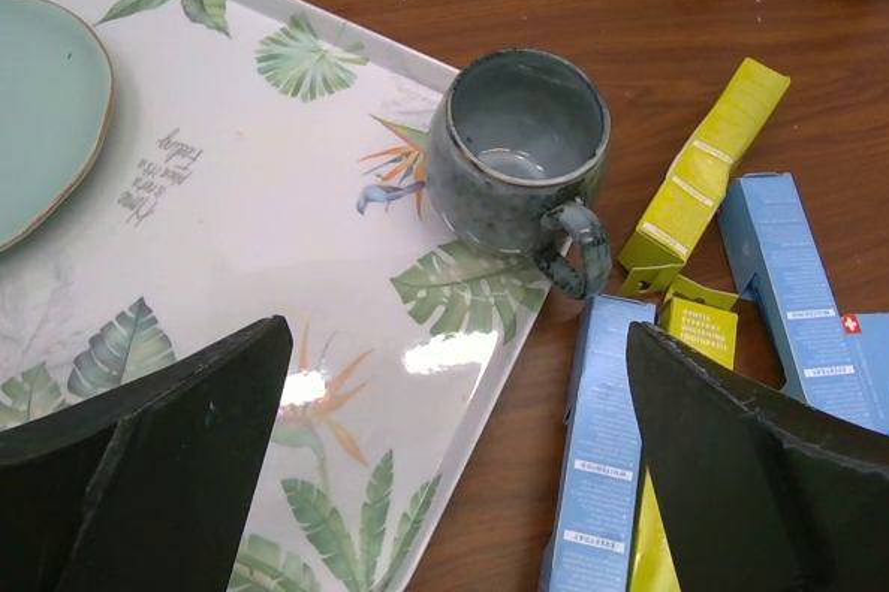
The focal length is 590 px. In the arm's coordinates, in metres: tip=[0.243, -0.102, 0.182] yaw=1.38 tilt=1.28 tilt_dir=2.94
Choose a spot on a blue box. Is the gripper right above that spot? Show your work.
Blue box: pixel (849, 367)
Spot straight below the gripper: (453, 425)
Offset right in the image ≈ 0.201 m
Offset up in the image ≈ 0.024 m
Image right, in the arm's axes = (cos(yaw), sin(yaw)) = (cos(1.38), sin(1.38)) = (0.190, 0.982)
Image up, in the arm's axes = (-sin(yaw), cos(yaw)) = (-0.982, 0.190)
Move = offset right × image right + offset up × image up = 0.201 × (0.190, 0.982) + 0.024 × (-0.982, 0.190) = (0.015, 0.202) m
Target = tip + move = (0.243, -0.102) + (0.015, 0.202) = (0.258, 0.100) m
Length of the move = √(0.015² + 0.202²) = 0.203 m
Lined up (within 0.02 m)? 0.203 ≥ 0.02, so no
